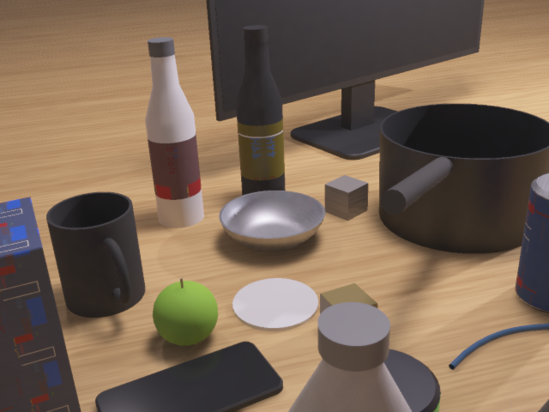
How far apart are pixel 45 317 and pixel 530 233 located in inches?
16.97

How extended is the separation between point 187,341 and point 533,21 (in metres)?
1.752

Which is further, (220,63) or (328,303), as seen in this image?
(220,63)

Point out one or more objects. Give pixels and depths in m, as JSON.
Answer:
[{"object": "phone", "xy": [199, 384], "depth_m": 0.511}, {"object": "bottle", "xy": [171, 142], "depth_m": 0.732}, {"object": "mug", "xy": [96, 253], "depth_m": 0.584}, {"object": "block", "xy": [346, 197], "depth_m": 0.771}]

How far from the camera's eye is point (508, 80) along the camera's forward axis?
4.378 ft

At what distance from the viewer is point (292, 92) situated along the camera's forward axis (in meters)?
0.939

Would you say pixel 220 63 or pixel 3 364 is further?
pixel 220 63

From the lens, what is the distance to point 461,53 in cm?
115.7

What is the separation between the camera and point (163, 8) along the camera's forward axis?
2.569 metres

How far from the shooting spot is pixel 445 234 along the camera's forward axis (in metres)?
0.697

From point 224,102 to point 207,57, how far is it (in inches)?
33.81

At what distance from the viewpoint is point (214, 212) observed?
81.9cm

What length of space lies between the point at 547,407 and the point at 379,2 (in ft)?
2.742

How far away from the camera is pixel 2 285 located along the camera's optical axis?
39.5 centimetres

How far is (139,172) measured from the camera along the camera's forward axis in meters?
0.957

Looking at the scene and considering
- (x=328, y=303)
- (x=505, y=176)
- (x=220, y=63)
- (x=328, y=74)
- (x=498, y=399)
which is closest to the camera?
(x=498, y=399)

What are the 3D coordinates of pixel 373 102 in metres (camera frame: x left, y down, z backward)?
(-0.171, -0.179, -1.070)

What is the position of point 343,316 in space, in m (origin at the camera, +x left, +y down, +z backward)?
(-0.029, 0.047, -0.263)
